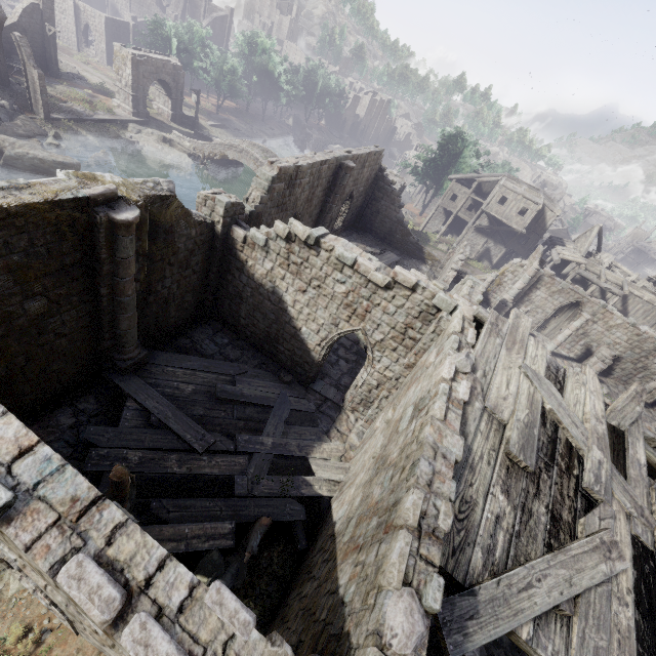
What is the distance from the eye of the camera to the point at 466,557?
18.3ft

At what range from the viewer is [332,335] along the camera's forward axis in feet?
41.7

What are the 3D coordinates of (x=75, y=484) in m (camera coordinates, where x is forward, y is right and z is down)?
(3.66, -2.82, 1.75)

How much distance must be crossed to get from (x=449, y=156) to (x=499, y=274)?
29712 mm

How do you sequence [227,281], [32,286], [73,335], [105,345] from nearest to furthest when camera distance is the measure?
1. [32,286]
2. [73,335]
3. [105,345]
4. [227,281]

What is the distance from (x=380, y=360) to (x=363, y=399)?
227 centimetres

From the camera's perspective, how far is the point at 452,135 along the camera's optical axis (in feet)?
151

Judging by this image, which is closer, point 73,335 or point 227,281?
point 73,335

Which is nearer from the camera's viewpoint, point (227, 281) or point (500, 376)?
point (500, 376)

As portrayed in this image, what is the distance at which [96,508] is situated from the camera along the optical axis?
3.58 m

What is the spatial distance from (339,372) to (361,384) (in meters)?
2.90

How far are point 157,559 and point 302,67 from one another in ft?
330

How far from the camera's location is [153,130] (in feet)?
125

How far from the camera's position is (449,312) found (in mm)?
10141

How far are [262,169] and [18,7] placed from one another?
43.4 m

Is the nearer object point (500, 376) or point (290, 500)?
point (500, 376)

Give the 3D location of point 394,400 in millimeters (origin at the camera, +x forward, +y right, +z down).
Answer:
(11570, 2332, 2549)

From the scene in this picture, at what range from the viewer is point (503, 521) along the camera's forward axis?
245 inches

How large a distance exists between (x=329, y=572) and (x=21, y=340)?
8967mm

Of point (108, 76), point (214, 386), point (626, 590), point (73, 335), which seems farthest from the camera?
point (108, 76)

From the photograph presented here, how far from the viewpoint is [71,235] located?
7590mm

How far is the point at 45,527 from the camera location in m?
3.34

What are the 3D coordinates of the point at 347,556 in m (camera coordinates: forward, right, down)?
(6.11, 0.37, 4.25)
